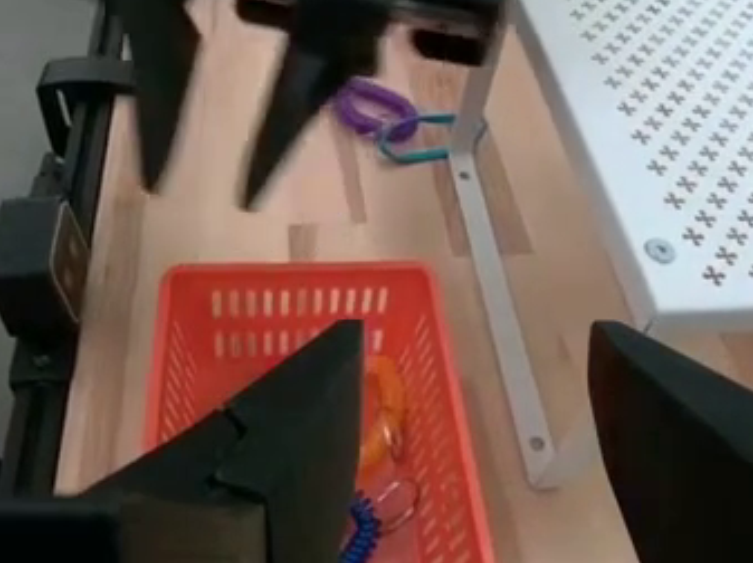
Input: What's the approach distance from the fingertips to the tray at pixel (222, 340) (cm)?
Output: Something like 18.5 centimeters.
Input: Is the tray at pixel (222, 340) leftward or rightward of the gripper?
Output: Left, I think.
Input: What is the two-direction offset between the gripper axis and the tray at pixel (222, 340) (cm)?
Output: The gripper should go 9.3 centimeters to the left and 10.4 centimeters down.
